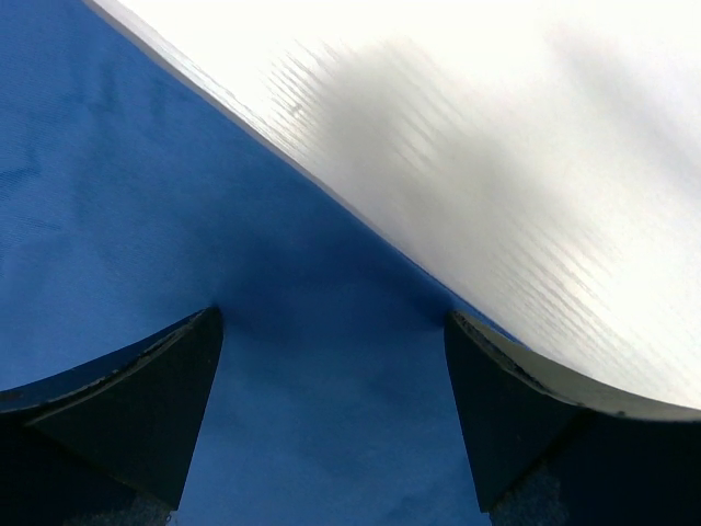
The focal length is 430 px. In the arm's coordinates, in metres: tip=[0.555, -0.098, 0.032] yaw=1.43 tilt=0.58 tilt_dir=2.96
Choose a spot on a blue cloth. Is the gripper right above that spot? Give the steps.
Blue cloth: at (147, 214)
Spot straight below the gripper: (333, 313)
Offset right in the picture ≈ -0.061 m
Offset up in the picture ≈ 0.035 m
Picture right, in the arm's axes = (cos(yaw), sin(yaw)) = (cos(1.43), sin(1.43)) = (0.140, 0.990)
Picture up, in the arm's axes = (-sin(yaw), cos(yaw)) = (-0.990, 0.140)
Move = offset right * picture right + offset up * picture up = -0.061 * (0.140, 0.990) + 0.035 * (-0.990, 0.140) = (-0.043, -0.055) m
New position = tip + move = (0.555, -0.098) + (-0.043, -0.055) = (0.512, -0.153) m
Length of the move = sqrt((-0.043)^2 + (-0.055)^2) = 0.070 m
Lined up (within 0.02 m)? 0.070 >= 0.02, so no
